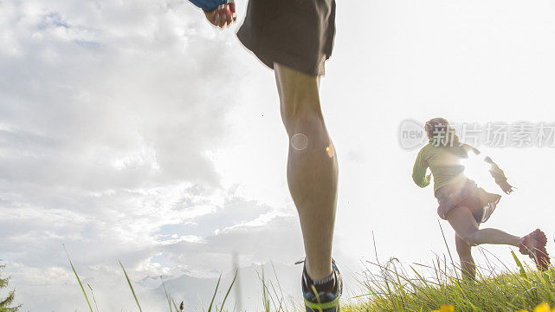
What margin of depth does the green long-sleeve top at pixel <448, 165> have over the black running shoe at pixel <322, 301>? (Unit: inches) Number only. 63.2
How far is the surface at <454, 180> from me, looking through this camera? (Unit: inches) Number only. 99.1
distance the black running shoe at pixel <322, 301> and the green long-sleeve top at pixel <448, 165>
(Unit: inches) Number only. 76.0
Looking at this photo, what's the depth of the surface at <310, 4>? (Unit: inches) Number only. 37.0
